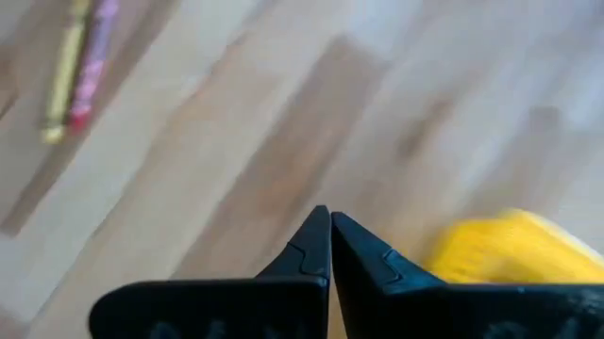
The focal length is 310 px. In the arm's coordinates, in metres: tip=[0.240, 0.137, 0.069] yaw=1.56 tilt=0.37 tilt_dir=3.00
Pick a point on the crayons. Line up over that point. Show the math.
Crayons: pixel (68, 66)
Where the gripper would land: (317, 200)
Offset right in the image: about -0.149 m
Offset up in the image: about 0.078 m
Image right, in the arm's axes = (cos(yaw), sin(yaw)) = (cos(1.56), sin(1.56)) = (0.011, 1.000)
Image up, in the arm's axes = (-sin(yaw), cos(yaw)) = (-1.000, 0.011)
Move = offset right * image right + offset up * image up = -0.149 * (0.011, 1.000) + 0.078 * (-1.000, 0.011) = (-0.080, -0.148) m
Target = tip + move = (0.240, 0.137) + (-0.080, -0.148) = (0.160, -0.011) m
Distance to move = sqrt((-0.080)^2 + (-0.148)^2) = 0.168 m
Lined up before the move (within 0.02 m)? 0.168 >= 0.02, so no
